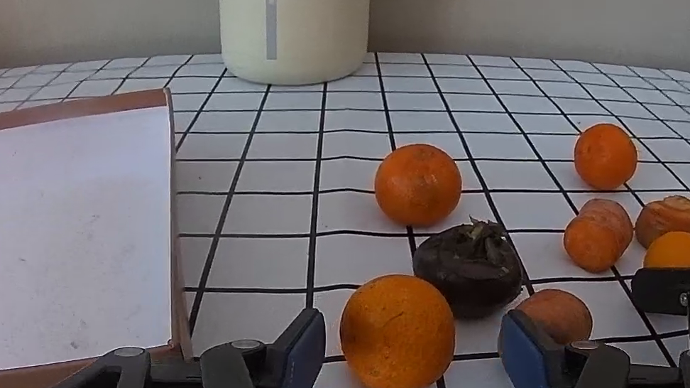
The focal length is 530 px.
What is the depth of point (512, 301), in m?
0.21
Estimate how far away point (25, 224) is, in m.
0.23
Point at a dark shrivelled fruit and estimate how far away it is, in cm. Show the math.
Location: (471, 267)
Edge pixels: (447, 230), (493, 313)
Apparent size = √((493 − 447)² + (313 − 230)²) = 95 px
Actual size ≈ 3.8 cm
Depth = focal length × actual size ÷ apparent size = 530 × 3.8 ÷ 95 = 21.2 cm
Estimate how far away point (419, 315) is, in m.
0.16
